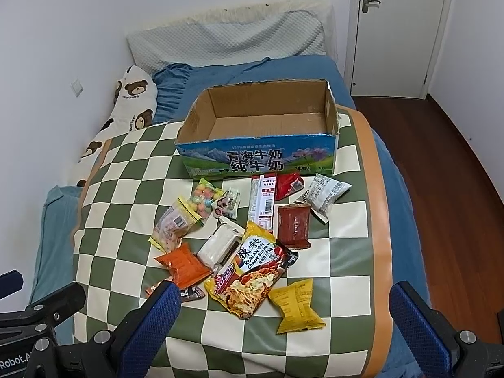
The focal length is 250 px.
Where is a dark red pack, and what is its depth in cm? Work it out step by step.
Pixel: (295, 226)
Endpoints: (293, 204), (293, 249)
Size in the image = 249 - 204 = 45 px
Physical size ≈ 8.7 cm
Depth = focal length * physical size / size in the image = 250 * 8.7 / 45 = 48.3 cm
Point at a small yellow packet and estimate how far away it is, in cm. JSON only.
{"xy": [297, 307], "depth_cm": 39.5}
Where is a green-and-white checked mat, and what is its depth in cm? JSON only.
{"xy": [124, 195], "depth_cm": 53.7}
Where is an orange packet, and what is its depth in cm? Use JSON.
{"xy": [184, 267], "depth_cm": 44.5}
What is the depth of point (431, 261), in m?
1.212
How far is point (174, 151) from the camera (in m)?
0.602
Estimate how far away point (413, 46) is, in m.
1.571
